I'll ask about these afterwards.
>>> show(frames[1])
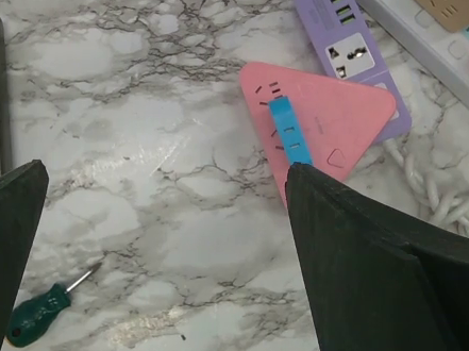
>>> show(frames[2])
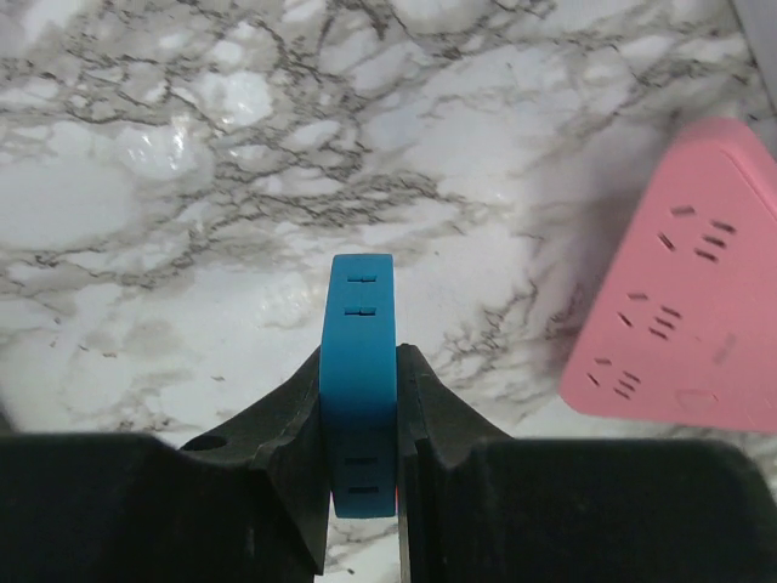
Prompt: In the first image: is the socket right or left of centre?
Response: right

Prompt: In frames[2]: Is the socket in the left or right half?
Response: right

